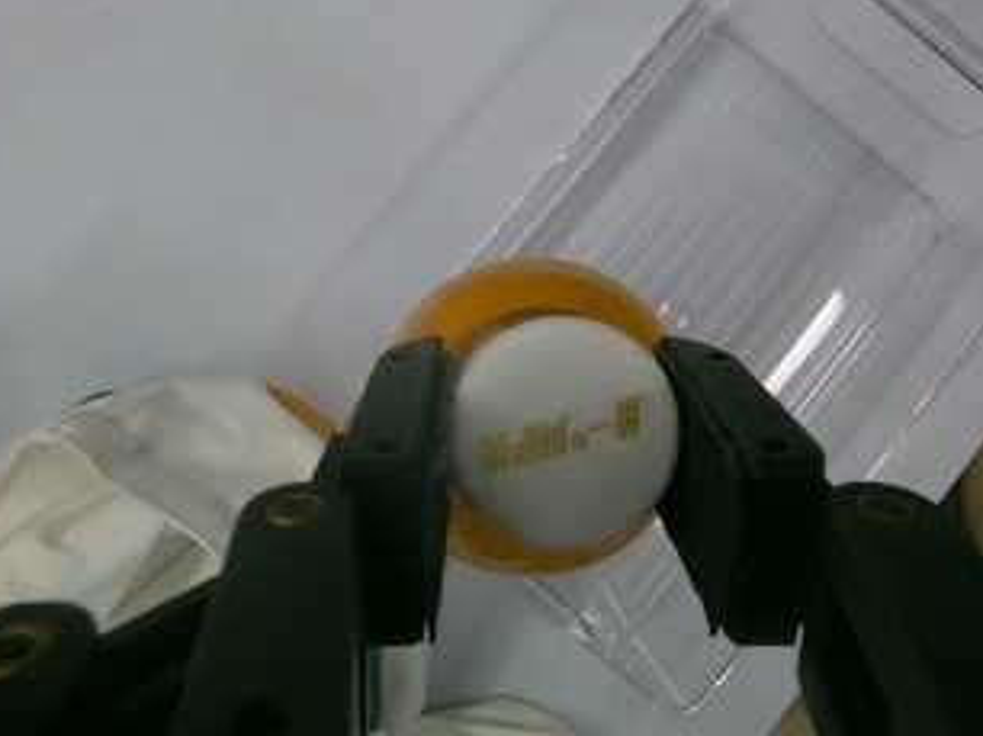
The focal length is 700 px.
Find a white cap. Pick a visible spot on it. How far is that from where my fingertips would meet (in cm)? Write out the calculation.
Where the fingertips would meet: at (545, 396), depth ≈ 11.4 cm
White cap: at (563, 406), depth ≈ 9.0 cm
Forward = object depth − fingertip depth = 9.0 − 11.4 = -2.4 cm
Right of the fingertips ≈ 0.1 cm
Down from the fingertips ≈ 0.0 cm
Total distance = √(forward² + right² + down²) = √((-2.4)² + 0.1² + 0.0²) = 2.4 cm
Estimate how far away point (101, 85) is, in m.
0.31
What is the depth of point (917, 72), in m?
0.33
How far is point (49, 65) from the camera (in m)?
0.31
